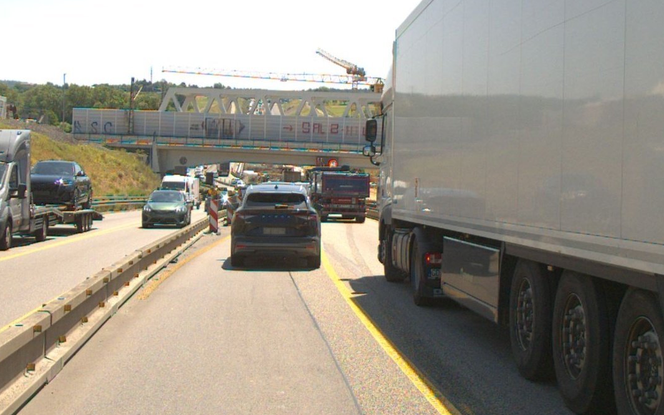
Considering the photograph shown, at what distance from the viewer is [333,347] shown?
9774mm

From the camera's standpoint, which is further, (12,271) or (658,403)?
(12,271)

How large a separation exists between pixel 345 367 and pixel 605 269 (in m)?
2.93

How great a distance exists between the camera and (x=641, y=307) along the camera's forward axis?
6.28 meters

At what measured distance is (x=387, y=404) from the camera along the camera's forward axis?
7.28 metres

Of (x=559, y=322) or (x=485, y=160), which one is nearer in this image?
(x=559, y=322)

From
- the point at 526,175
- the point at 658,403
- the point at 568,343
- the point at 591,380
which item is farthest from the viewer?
the point at 526,175

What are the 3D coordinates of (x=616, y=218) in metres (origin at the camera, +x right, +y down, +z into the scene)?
(1.74, 0.06, 6.30)

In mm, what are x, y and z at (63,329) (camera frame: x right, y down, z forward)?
(-2392, 1035, 8867)

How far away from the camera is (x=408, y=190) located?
14.8 metres

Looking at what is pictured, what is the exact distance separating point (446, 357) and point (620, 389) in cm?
331

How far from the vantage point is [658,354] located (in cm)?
587

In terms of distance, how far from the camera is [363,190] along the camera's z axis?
52.6 m

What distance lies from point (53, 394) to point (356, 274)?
470 inches

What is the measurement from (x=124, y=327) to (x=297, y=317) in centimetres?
223

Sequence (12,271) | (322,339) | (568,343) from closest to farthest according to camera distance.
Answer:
(568,343) < (322,339) < (12,271)

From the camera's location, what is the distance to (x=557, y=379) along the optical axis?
783cm

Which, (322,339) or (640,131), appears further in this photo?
(322,339)

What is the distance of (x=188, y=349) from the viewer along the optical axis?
31.6 ft

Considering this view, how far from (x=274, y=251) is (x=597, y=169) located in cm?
1273

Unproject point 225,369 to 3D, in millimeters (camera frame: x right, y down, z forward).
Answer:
(-924, 1336, 8712)

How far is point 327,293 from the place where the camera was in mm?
15230

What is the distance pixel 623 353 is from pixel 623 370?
101 mm
